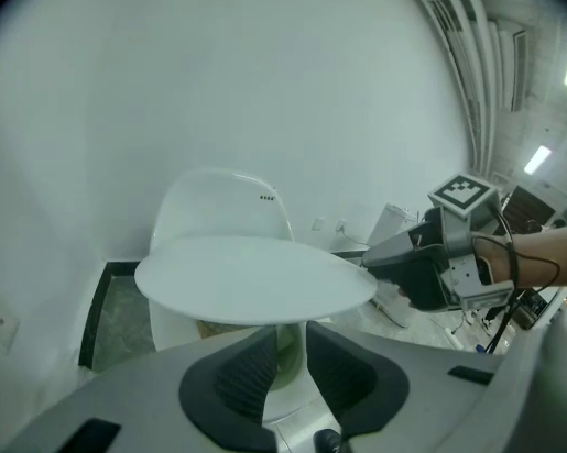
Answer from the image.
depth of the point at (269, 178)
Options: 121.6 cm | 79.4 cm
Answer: 79.4 cm
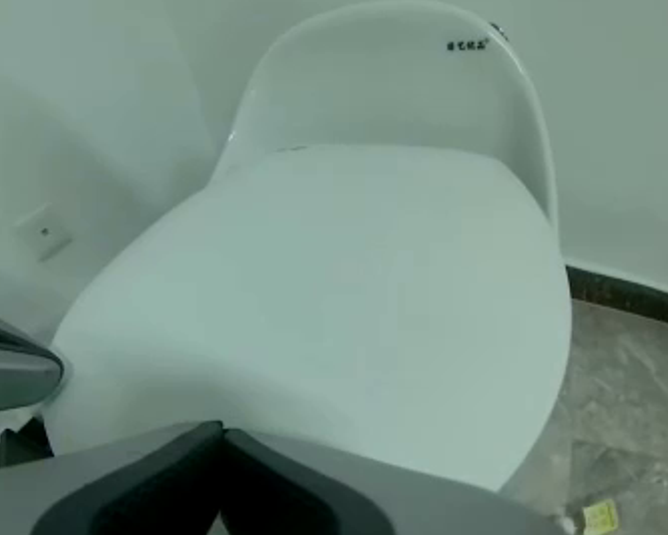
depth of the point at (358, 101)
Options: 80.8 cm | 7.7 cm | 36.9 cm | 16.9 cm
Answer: 36.9 cm
